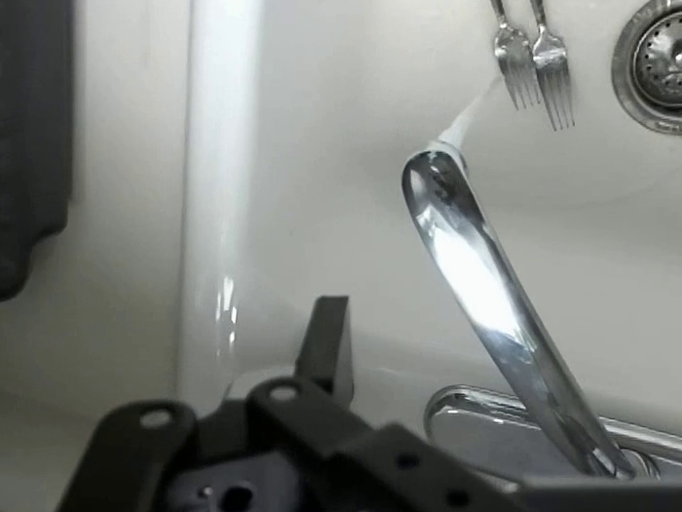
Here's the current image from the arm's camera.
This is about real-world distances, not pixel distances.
d(the point at column 652, row 344, the point at column 634, row 179) - 140 mm
the point at column 675, row 147 camera distance - 557 mm
the point at column 634, row 179 minus the point at column 339, row 407 depth - 459 mm
camera depth of the point at column 652, row 344 - 521 mm
viewer distance to the point at column 666, row 489 - 94 mm
the point at column 29, row 276 depth from viewpoint - 552 mm
the point at column 330, row 110 z-depth - 564 mm
